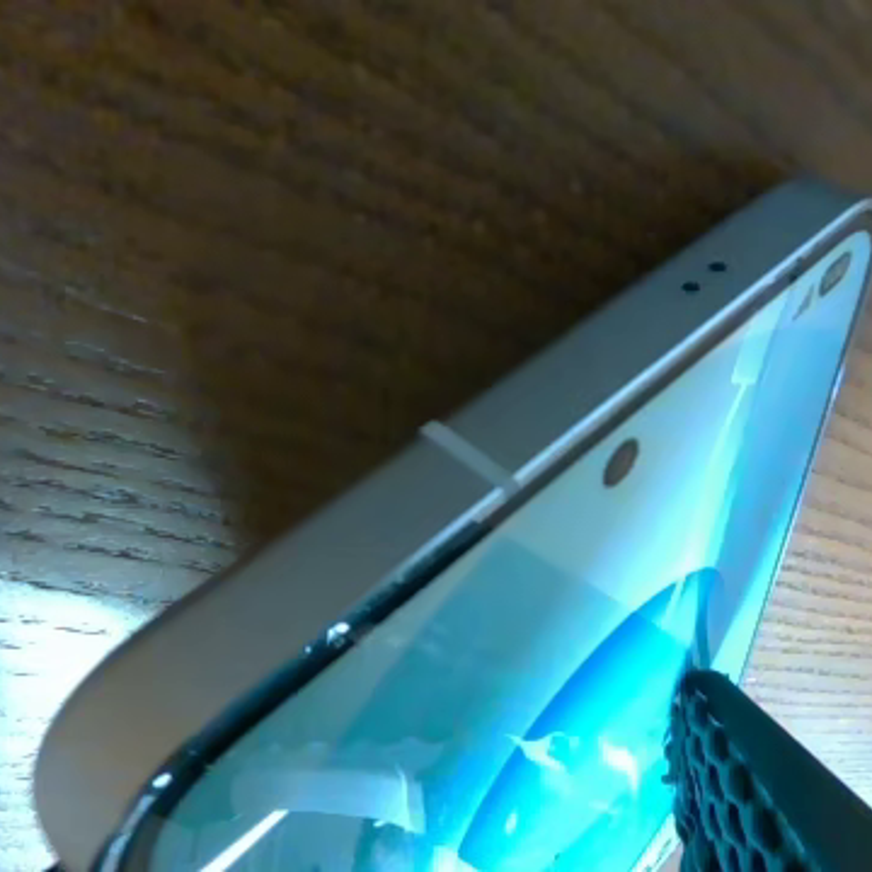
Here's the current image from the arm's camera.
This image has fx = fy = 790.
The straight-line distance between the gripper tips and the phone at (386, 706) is 1.4 in.
